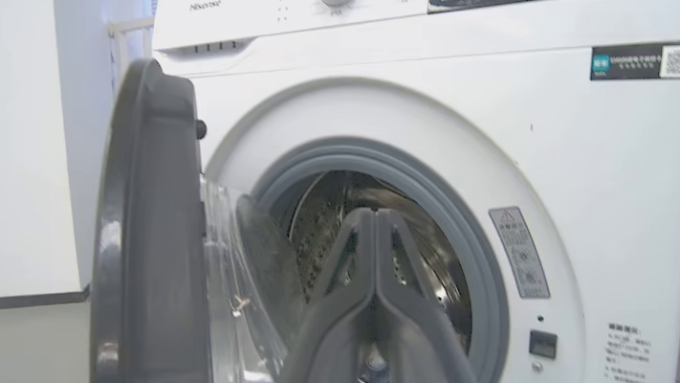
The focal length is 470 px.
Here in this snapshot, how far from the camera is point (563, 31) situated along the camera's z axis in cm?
31.0

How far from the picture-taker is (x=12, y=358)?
4.214ft

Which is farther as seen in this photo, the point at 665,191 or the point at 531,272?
the point at 531,272

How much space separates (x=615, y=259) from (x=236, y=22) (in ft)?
1.268

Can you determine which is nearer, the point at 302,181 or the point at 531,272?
the point at 531,272

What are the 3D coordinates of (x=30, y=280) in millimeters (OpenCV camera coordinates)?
(-1035, 294, 1632)

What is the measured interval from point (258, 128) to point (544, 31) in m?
0.300

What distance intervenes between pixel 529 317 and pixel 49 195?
5.382 feet

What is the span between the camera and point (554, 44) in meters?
0.315

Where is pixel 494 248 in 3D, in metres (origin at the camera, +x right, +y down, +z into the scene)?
(0.128, 0.047, 0.390)

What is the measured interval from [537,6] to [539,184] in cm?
13.0

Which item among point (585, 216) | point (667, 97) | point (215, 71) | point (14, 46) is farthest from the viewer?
point (14, 46)

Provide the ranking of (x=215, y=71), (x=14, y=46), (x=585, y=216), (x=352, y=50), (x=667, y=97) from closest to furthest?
(x=667, y=97), (x=585, y=216), (x=352, y=50), (x=215, y=71), (x=14, y=46)

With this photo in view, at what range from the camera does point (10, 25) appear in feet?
4.723

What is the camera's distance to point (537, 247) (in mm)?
370

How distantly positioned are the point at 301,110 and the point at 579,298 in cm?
29.2

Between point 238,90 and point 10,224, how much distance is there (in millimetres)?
1496

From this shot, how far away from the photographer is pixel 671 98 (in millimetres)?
283

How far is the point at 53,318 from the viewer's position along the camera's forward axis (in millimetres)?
1522

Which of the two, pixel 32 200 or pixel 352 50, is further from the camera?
pixel 32 200

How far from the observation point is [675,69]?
0.914 feet

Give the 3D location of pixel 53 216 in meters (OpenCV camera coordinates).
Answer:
(-0.953, 0.082, 1.606)

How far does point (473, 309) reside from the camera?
0.414 metres
